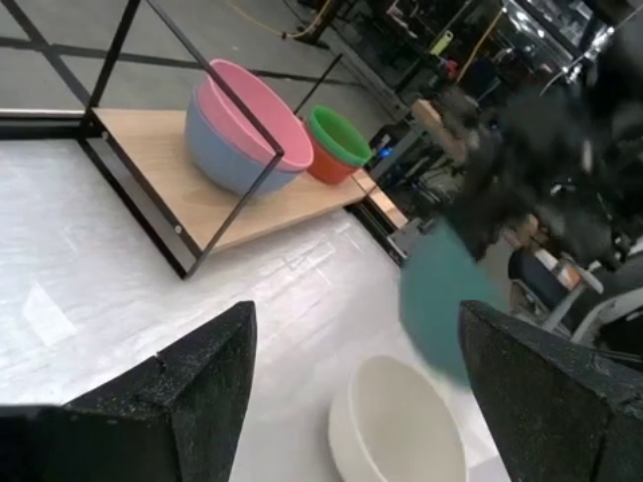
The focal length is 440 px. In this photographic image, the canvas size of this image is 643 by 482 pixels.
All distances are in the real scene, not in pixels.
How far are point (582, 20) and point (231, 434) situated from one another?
4457 mm

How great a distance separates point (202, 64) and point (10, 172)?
0.20m

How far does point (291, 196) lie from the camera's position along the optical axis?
0.60 m

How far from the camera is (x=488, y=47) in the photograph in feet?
12.51

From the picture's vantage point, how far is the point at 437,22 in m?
3.87

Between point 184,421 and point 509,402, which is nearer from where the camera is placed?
point 184,421

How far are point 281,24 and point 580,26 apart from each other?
270.1 cm

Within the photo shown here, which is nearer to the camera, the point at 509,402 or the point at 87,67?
the point at 509,402

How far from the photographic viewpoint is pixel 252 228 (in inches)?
19.38

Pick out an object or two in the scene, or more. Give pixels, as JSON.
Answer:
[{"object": "pink bowl", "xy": [241, 123]}]

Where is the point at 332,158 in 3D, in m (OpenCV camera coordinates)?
(0.017, -0.123, 0.654)

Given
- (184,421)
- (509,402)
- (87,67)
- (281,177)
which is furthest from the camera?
(87,67)

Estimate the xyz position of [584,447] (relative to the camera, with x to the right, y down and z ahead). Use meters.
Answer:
(0.039, 0.031, 0.063)

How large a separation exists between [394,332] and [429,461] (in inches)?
8.82

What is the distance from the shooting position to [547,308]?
2.32 metres

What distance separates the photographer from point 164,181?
447 millimetres

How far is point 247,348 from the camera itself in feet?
0.30

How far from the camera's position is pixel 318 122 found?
2.200ft
